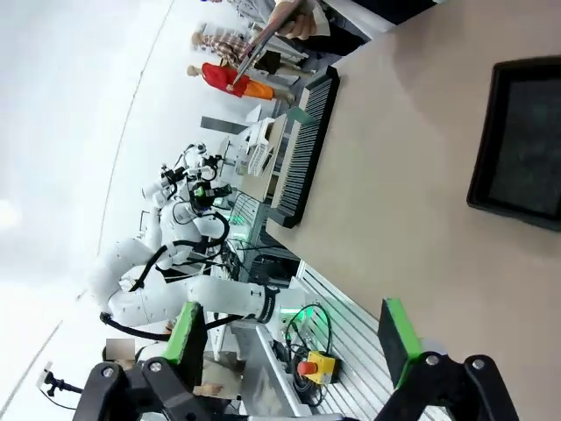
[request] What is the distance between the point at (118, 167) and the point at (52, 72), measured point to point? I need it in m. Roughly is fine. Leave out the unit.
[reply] 1.9
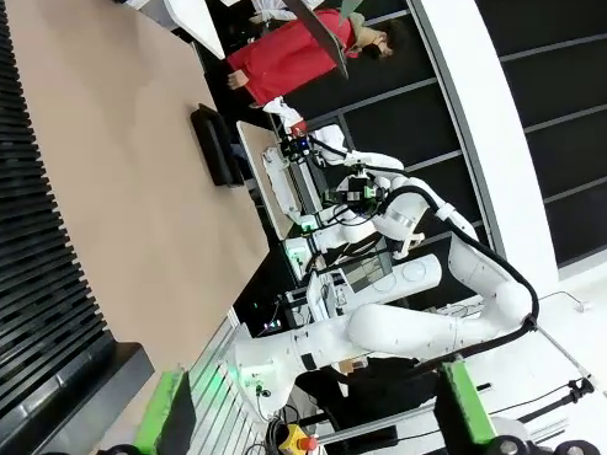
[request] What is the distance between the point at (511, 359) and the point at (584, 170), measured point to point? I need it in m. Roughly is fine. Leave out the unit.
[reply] 2.6
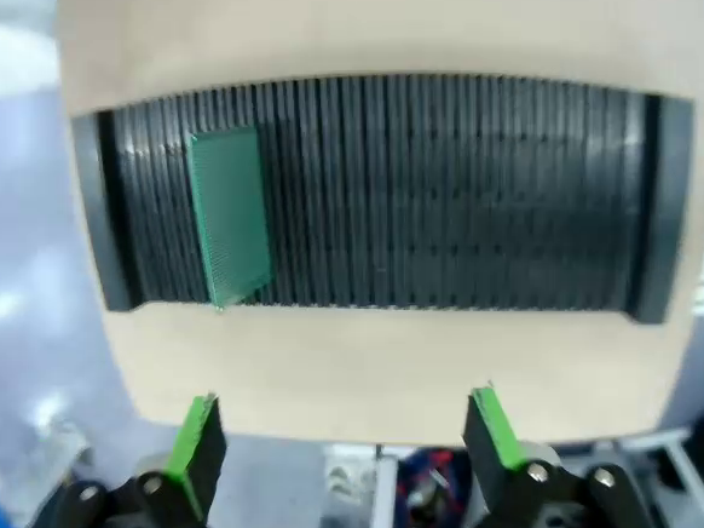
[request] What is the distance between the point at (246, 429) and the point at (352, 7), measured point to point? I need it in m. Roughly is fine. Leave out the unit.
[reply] 0.4
